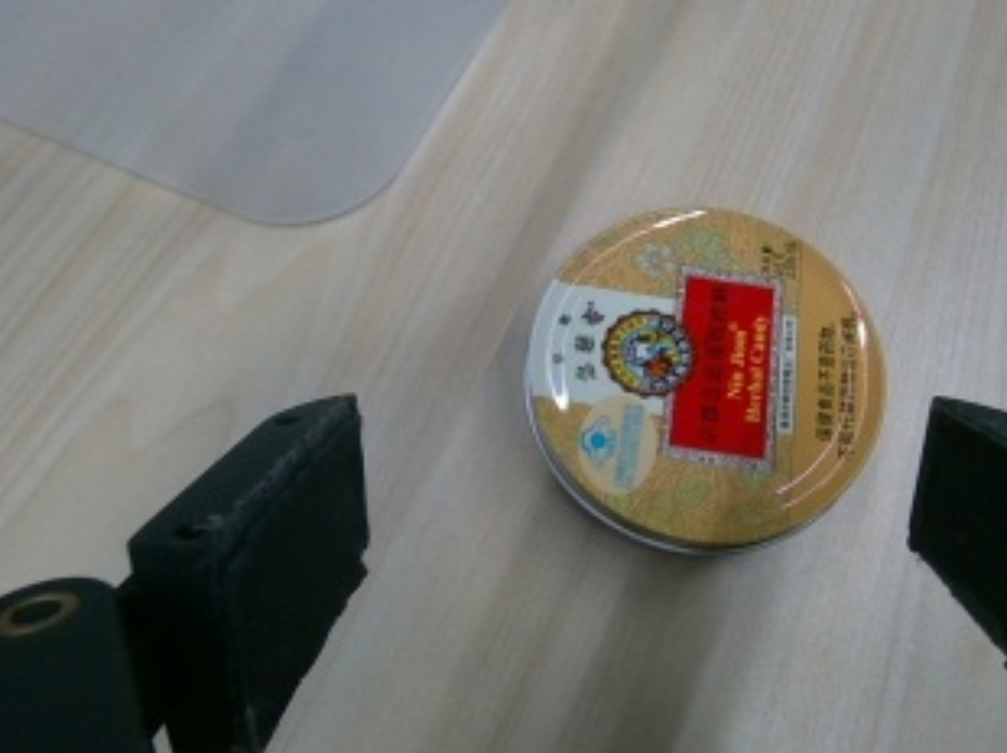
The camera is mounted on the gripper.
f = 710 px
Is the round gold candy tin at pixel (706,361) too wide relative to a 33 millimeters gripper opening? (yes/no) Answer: Yes
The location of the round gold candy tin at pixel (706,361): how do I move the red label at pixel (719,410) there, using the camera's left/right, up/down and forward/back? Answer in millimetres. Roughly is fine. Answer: Left by 2 millimeters, up by 9 millimeters and forward by 3 millimeters
